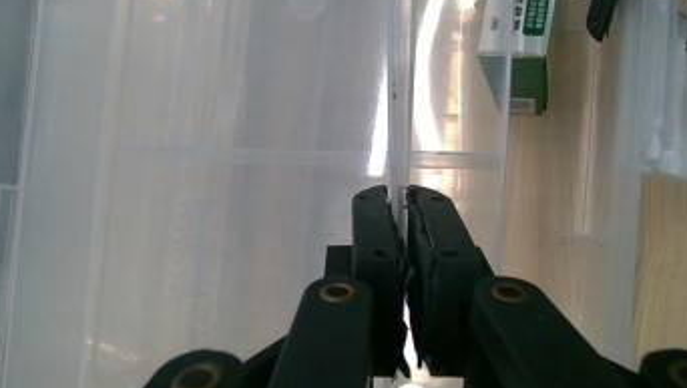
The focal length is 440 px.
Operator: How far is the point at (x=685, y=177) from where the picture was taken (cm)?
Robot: 18.4
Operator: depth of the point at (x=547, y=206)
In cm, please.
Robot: 25.4
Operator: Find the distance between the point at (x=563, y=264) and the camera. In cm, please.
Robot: 24.8
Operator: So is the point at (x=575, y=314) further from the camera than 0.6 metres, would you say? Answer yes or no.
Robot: no
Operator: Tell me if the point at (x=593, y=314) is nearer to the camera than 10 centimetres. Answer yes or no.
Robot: no
